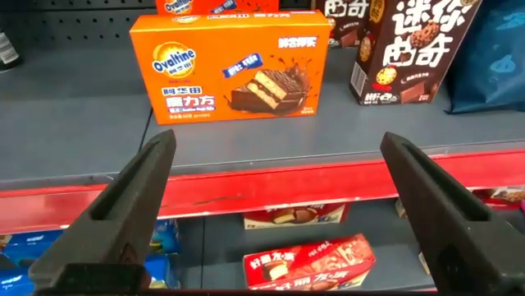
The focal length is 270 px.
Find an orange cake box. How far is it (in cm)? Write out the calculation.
Position in the image: (232, 66)
Endpoints: (140, 70), (323, 64)
Size in pixels = sqrt((323 - 140)**2 + (70 - 64)**2) = 183 px
Physical size ~ 16.5 cm
Depth = focal length * physical size / size in pixels = 270 * 16.5 / 183 = 24.3 cm
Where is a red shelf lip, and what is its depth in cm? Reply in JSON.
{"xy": [38, 209], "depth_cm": 23.1}
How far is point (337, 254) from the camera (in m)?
0.491
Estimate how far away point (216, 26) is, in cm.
21.7
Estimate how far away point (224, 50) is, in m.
0.230
